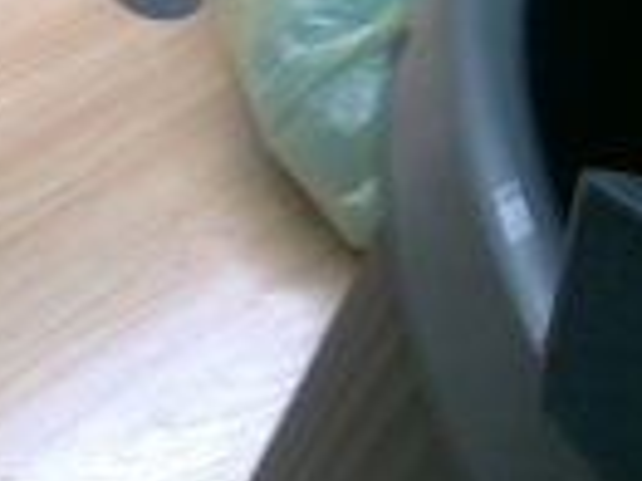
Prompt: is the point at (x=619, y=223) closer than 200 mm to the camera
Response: Yes.

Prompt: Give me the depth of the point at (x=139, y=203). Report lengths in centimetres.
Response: 45.4 cm.

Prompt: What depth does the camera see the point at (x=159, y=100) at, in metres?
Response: 0.491 m.

